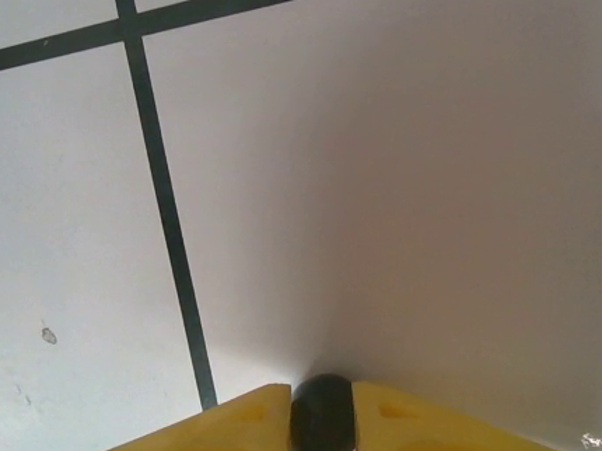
Operator: distance from the surface at (248, 105) to the black earbud at (322, 420), in metres?
Robot: Straight line: 0.054 meters.
Operator: Quick one: depth of the black earbud at (322, 420), in metres?
Robot: Maybe 0.093 meters.
Operator: i need the depth for the surface at (235, 86)
Measure in metres.
Robot: That's 0.094 meters.
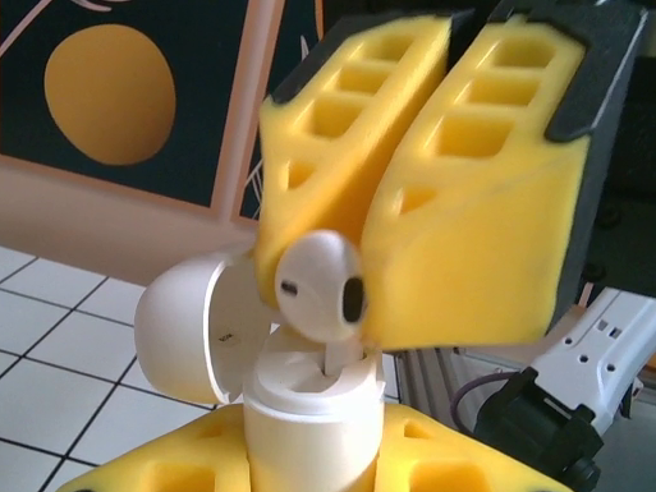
Operator: distance from the white charging case at (310, 427) to the white earbud at (320, 281), in metres?
Robot: Straight line: 0.019 meters.
Operator: Quick one: depth of the white charging case at (310, 427), in metres?
Robot: Maybe 0.066 meters.
Operator: i need the depth for the white earbud at (320, 281)
Measure in metres.
Robot: That's 0.068 meters.
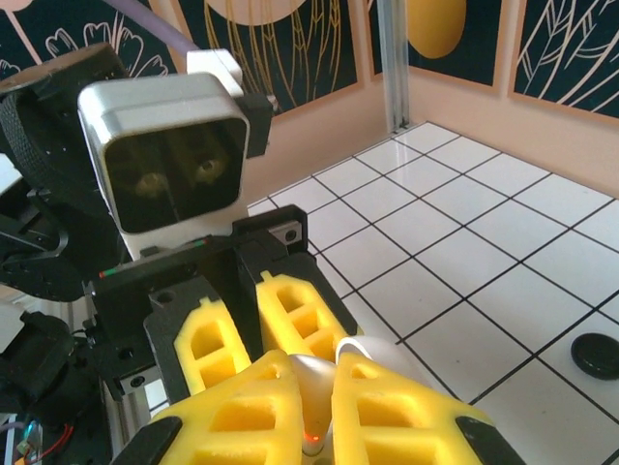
Operator: distance from the earbud at (316, 388) to the surface at (489, 375), in metres?
Robot: Straight line: 0.378 meters.
Operator: Quick one: depth of the earbud at (316, 388), in metres?
Robot: Maybe 0.097 meters.
Operator: i need the depth for the surface at (353, 107)
Measure in metres.
Robot: That's 0.844 meters.
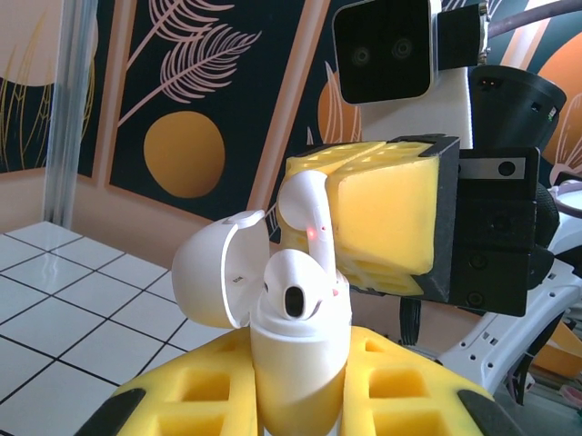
Operator: distance from the case at (296, 359) to the surface at (406, 31), in metres?
Robot: Straight line: 0.141 meters.
Operator: Quick one: depth of the case at (296, 359), in metres?
Robot: Maybe 0.068 meters.
Operator: i need the depth for the surface at (181, 325)
Measure in metres.
Robot: That's 0.591 meters.
